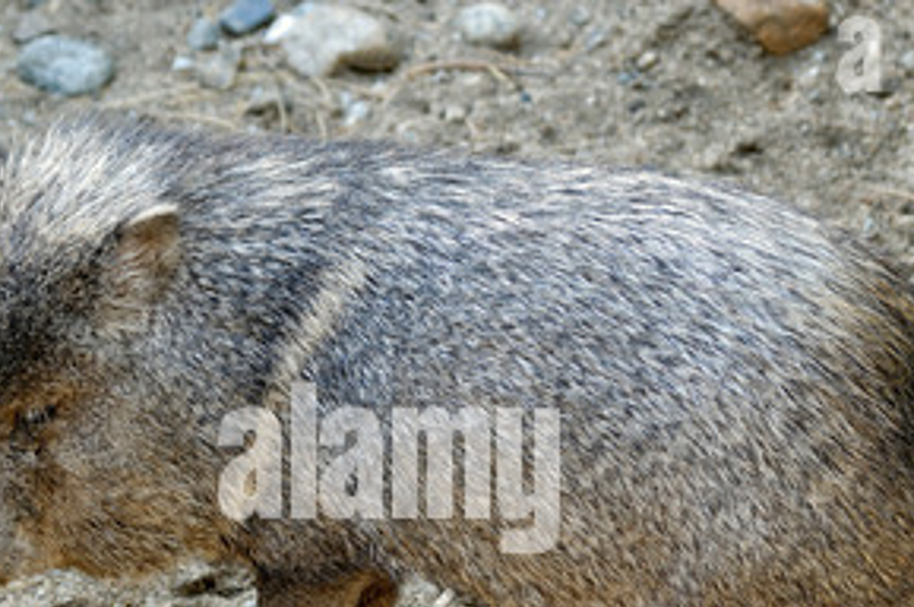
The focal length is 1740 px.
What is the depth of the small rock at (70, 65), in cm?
646.5
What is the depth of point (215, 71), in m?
6.422
